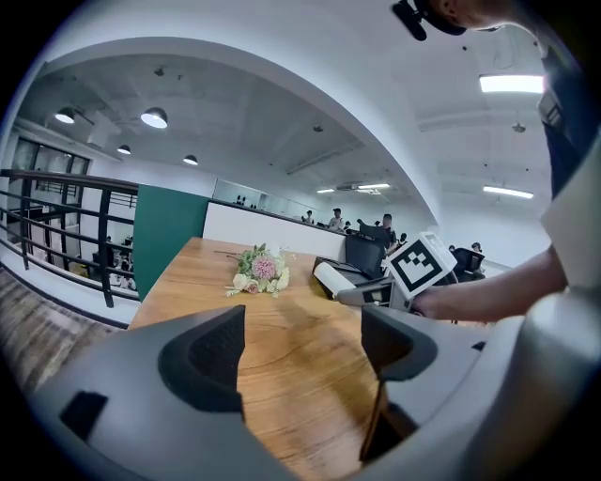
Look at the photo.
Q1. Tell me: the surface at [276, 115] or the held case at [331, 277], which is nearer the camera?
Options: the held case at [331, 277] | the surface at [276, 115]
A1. the held case at [331, 277]

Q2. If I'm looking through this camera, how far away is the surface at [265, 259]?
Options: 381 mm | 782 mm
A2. 381 mm

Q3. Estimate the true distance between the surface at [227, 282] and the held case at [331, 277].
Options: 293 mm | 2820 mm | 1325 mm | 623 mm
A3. 293 mm

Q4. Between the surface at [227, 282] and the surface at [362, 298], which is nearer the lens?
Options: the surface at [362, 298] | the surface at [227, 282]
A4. the surface at [362, 298]

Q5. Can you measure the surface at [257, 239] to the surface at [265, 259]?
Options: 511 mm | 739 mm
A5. 511 mm

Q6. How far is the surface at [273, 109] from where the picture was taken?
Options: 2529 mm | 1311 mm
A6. 2529 mm

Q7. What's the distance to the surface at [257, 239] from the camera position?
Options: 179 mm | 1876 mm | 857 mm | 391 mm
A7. 857 mm

